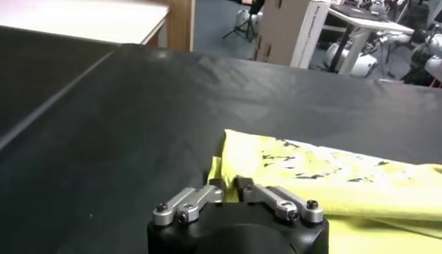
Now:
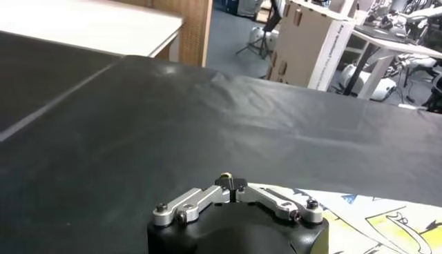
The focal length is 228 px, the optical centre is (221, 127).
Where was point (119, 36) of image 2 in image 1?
[112, 26]
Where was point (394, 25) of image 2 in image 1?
[373, 3]
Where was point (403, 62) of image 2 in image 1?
[381, 39]
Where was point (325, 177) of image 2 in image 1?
[290, 131]
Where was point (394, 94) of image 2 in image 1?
[375, 71]
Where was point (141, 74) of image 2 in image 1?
[137, 60]
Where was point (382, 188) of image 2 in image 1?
[333, 137]
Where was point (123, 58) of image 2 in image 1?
[119, 46]
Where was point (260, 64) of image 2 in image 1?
[247, 47]
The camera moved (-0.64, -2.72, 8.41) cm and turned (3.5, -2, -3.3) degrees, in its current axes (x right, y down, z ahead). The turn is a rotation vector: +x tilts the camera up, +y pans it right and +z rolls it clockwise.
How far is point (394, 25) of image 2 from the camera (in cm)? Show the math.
Same point in image 1: (373, 3)
Lens distortion: small
Corrected for the turn = (373, 3) rotated by (-3.5, 2, 3.3) degrees = (387, 27)
Parallax in x = 387 - 394 = -7 px, too small to triangulate
Depth by eye ≈ 219.5 cm
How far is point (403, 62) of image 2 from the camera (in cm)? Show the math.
Same point in image 1: (381, 39)
Lens distortion: small
Corrected for the turn = (381, 39) rotated by (-3.5, 2, 3.3) degrees = (394, 62)
Parallax in x = 394 - 403 = -9 px, too small to triangulate
Depth by eye ≈ 185.9 cm
